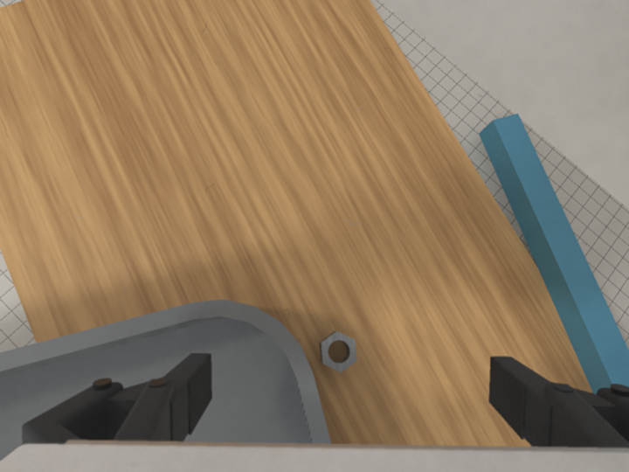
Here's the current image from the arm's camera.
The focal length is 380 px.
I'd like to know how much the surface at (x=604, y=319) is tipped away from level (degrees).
0
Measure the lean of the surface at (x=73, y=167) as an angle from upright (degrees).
90
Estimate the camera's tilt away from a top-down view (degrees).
14
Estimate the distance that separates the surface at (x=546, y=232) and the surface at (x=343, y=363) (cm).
12.2
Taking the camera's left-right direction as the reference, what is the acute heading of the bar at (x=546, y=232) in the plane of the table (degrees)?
72
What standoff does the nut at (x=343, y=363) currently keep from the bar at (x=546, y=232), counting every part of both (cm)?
10.9
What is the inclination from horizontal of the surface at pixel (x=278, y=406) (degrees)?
0
